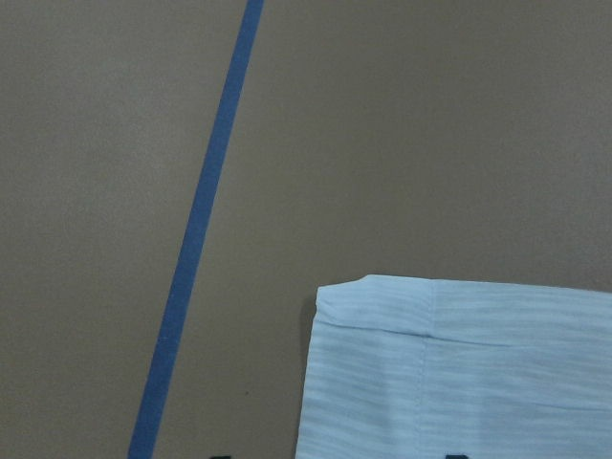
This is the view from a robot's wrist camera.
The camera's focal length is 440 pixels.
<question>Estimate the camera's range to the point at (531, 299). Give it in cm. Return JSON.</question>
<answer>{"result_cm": 19.1}</answer>
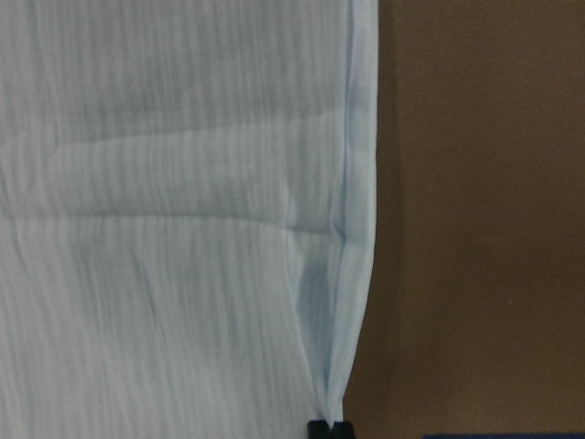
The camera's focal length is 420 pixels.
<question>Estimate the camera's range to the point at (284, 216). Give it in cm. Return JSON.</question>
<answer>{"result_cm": 15.4}</answer>
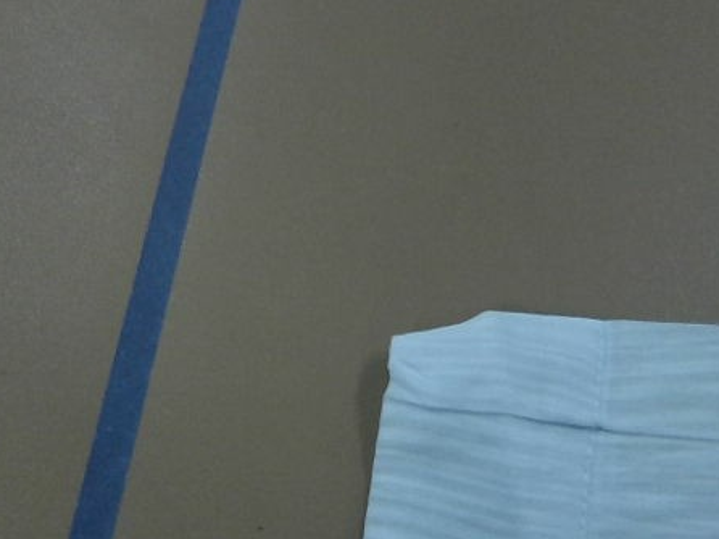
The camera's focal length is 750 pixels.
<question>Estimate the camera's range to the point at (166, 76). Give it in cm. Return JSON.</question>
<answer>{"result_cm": 21.1}</answer>
